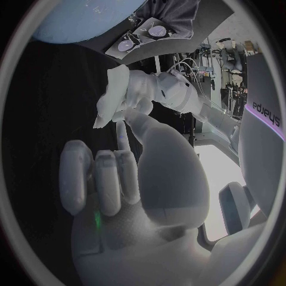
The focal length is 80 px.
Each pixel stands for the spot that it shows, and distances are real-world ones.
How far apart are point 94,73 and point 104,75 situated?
179 mm

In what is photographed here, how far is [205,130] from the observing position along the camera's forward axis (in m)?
2.518

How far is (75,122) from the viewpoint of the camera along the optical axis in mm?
462

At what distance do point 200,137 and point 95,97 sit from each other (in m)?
3.221

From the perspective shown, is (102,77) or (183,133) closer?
(102,77)

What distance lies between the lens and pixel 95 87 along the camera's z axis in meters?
0.638

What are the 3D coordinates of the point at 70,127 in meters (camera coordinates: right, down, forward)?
(-0.484, -0.082, 0.414)

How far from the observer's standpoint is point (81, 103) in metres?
0.498

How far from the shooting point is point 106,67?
0.776m

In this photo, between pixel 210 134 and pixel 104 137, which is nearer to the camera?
pixel 104 137

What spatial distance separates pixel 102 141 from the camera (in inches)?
30.26

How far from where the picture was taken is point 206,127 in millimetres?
2441

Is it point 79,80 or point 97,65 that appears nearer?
point 79,80

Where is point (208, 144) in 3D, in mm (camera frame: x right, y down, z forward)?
(2238, 60, 2075)

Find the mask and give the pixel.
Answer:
(111, 93)

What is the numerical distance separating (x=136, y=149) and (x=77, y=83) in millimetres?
1486

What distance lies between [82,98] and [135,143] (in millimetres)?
1306

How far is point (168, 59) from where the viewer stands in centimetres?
140.2
